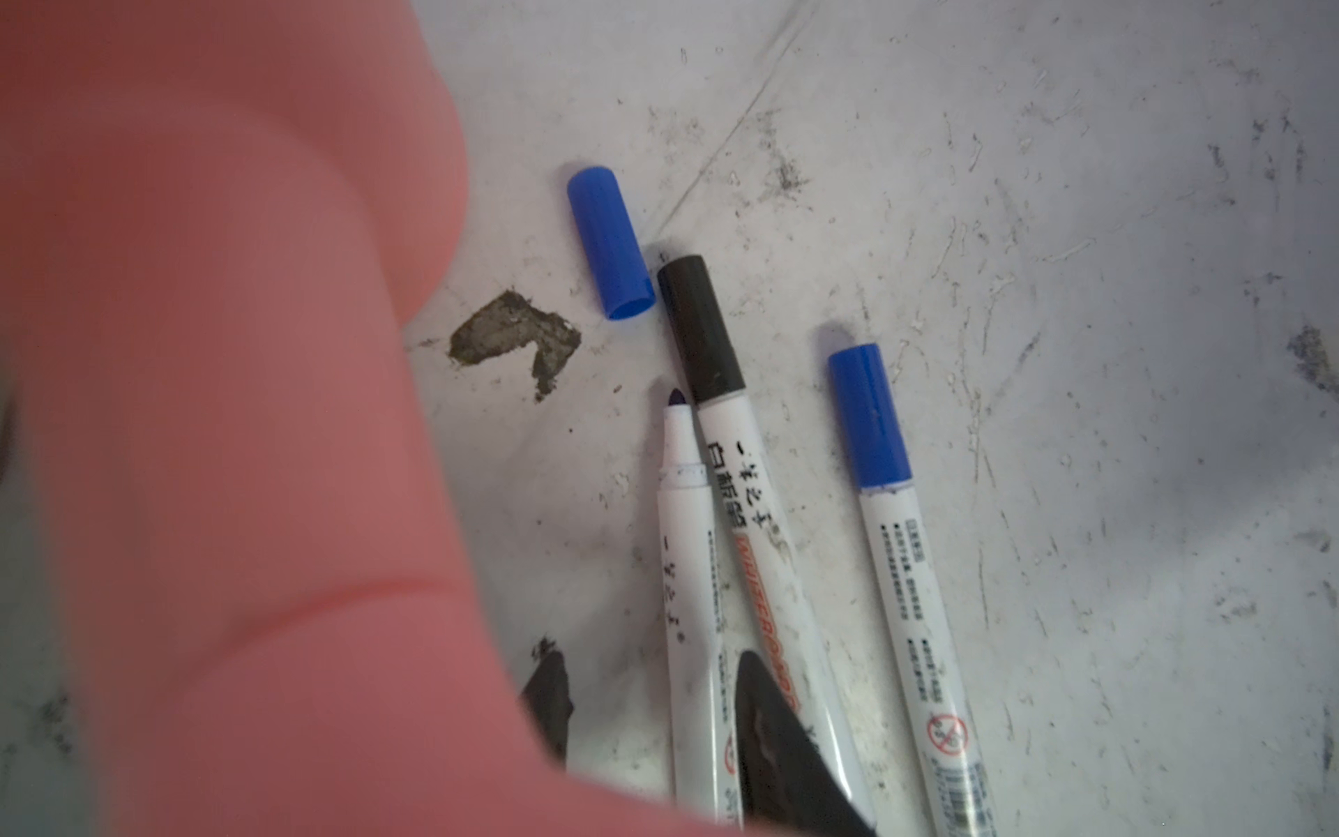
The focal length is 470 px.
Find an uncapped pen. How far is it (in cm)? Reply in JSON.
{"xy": [684, 552], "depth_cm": 11.2}
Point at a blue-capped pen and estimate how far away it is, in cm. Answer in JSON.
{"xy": [902, 579], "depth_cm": 11.5}
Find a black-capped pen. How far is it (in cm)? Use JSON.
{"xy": [752, 508], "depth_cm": 11.2}
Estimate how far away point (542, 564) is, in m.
0.117
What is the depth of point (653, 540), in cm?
12.1
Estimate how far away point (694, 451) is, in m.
0.116
